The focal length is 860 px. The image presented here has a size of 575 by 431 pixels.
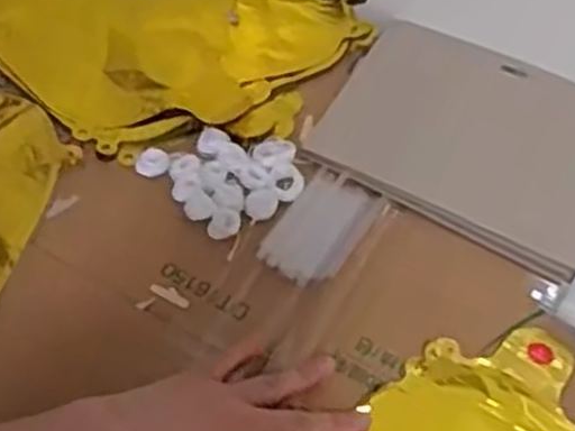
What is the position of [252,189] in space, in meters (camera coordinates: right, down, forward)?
(-0.026, -0.018, 0.611)

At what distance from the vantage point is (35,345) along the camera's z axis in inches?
20.54

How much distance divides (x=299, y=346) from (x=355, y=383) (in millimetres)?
41

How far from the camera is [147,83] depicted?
66.3 cm

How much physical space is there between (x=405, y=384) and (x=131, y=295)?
0.591 feet

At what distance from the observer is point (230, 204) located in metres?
0.597

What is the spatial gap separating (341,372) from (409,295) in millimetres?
77

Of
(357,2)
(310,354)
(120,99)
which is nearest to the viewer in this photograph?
(310,354)

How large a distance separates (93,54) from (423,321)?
329 millimetres

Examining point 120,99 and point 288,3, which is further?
point 288,3

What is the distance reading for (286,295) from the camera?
56.9 centimetres

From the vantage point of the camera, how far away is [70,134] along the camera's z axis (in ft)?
2.054

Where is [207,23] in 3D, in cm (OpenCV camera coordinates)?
(-6.8, -15.9, 72.6)

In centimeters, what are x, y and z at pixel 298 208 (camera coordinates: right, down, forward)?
(0.6, -0.4, 60.6)

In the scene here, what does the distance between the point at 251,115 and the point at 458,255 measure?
0.576ft

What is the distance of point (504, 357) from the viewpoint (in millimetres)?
564

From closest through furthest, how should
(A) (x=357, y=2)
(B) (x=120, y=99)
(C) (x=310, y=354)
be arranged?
(C) (x=310, y=354)
(B) (x=120, y=99)
(A) (x=357, y=2)

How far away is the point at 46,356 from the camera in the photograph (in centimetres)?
51.9

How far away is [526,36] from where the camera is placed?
758mm

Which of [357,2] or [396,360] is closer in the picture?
[396,360]

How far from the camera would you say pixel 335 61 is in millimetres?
703

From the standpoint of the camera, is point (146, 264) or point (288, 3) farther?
point (288, 3)

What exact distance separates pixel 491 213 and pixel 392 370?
0.798ft
